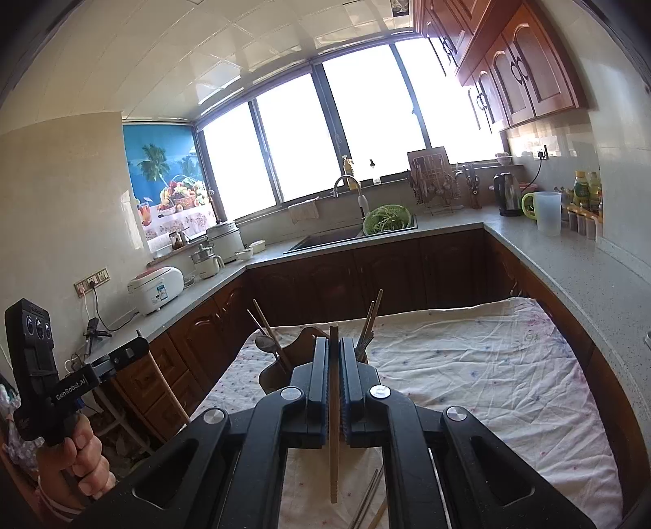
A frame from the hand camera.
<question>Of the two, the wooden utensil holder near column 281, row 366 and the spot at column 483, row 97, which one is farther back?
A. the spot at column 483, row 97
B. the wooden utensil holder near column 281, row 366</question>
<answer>A</answer>
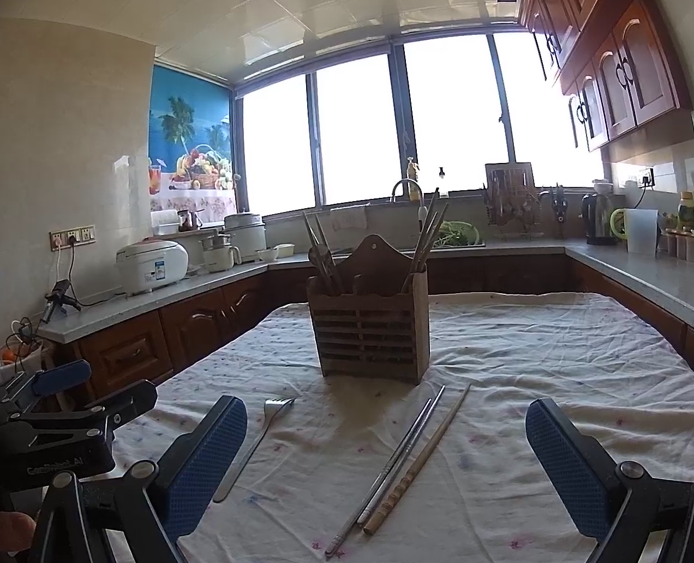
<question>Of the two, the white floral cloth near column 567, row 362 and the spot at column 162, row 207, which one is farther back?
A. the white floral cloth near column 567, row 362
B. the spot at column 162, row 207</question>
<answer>B</answer>
